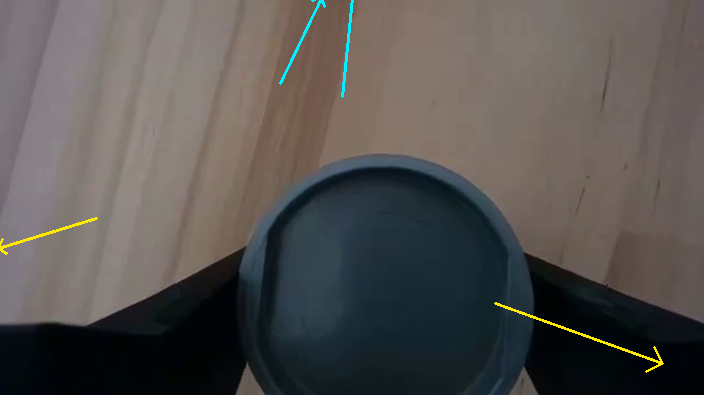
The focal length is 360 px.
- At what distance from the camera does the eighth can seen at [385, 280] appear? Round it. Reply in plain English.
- 8 cm.
